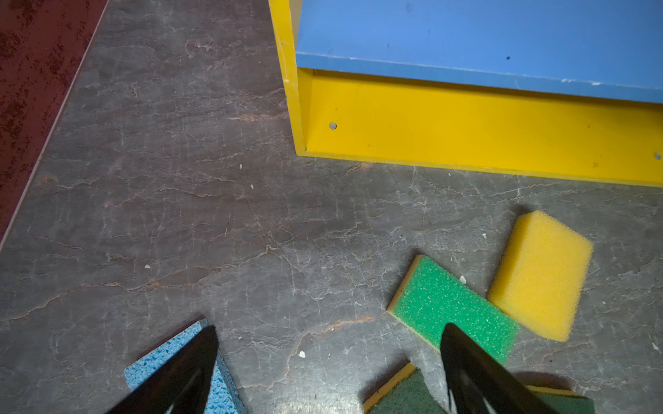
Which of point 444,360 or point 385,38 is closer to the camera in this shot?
point 444,360

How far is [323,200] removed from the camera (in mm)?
280

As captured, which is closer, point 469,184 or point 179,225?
point 179,225

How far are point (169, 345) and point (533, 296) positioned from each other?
364 mm

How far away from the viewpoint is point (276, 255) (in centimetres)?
26.2

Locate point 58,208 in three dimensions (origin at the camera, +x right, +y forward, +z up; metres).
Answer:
(-0.309, 0.266, -0.003)

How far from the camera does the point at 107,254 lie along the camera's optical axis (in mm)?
256

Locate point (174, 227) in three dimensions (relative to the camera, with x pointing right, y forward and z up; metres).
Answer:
(-0.177, 0.266, -0.024)

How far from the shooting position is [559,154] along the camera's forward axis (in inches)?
11.74

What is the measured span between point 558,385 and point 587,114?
1.046 feet

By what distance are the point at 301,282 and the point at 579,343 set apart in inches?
12.14

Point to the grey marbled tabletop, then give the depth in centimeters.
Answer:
(180,179), 28.1 centimeters

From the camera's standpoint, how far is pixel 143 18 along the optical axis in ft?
1.120

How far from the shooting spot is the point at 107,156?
285 mm

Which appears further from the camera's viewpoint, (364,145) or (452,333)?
(364,145)

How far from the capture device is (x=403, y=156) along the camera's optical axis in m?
0.289

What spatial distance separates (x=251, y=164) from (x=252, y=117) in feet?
0.208

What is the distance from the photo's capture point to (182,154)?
28.9 cm
